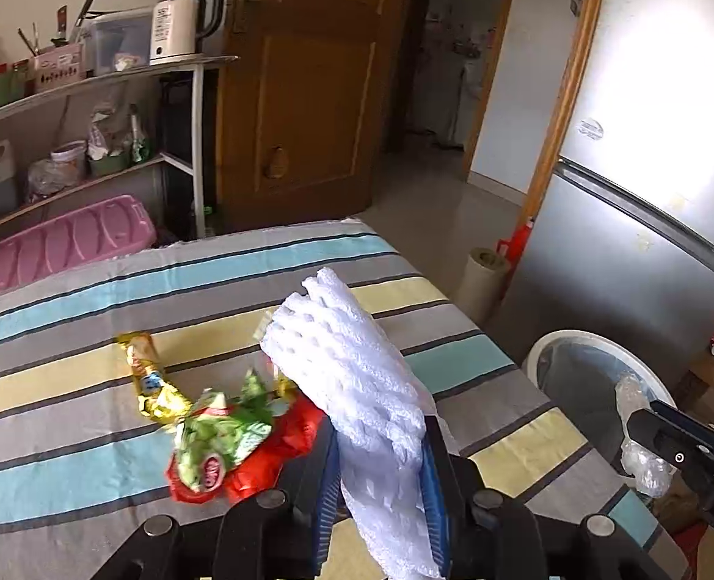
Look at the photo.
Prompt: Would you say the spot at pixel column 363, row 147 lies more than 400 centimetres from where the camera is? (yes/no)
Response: no

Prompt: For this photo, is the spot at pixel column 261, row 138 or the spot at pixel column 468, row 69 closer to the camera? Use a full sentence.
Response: In the comparison between the spot at pixel column 261, row 138 and the spot at pixel column 468, row 69, the closer to the camera is the spot at pixel column 261, row 138.

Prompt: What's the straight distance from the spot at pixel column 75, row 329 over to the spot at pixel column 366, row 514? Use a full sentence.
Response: The distance separating the spot at pixel column 75, row 329 and the spot at pixel column 366, row 514 is roughly 33 centimetres.

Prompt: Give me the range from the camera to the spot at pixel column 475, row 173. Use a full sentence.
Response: The spot at pixel column 475, row 173 has a depth from the camera of 251 centimetres.

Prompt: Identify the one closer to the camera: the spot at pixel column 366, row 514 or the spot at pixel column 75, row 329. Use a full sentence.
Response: Looking at the spot at pixel column 366, row 514 and the spot at pixel column 75, row 329, what sits nearer the lens is the spot at pixel column 366, row 514.

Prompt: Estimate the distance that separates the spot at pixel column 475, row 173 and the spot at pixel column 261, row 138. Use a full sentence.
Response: The estimated distance from the spot at pixel column 261, row 138 to the spot at pixel column 475, row 173 is 179 centimetres.

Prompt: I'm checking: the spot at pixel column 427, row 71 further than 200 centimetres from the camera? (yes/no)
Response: yes

